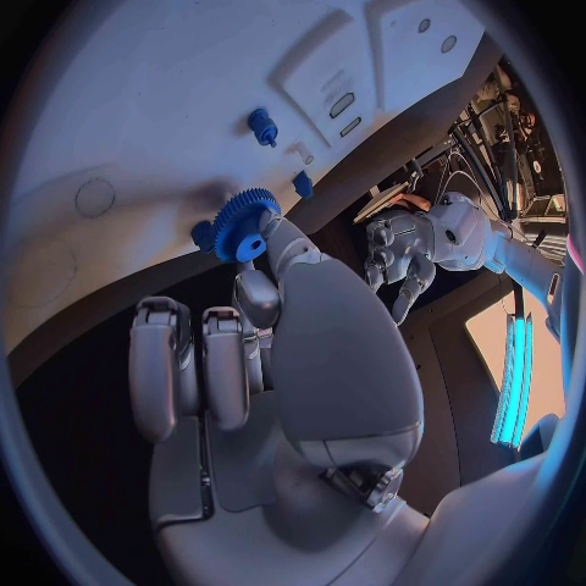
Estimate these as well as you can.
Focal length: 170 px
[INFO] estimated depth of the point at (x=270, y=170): 14 cm
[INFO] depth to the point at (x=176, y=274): 20 cm
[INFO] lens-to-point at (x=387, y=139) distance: 20 cm
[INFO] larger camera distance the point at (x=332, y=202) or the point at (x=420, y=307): the point at (x=420, y=307)
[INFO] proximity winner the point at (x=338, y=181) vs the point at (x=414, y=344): the point at (x=338, y=181)
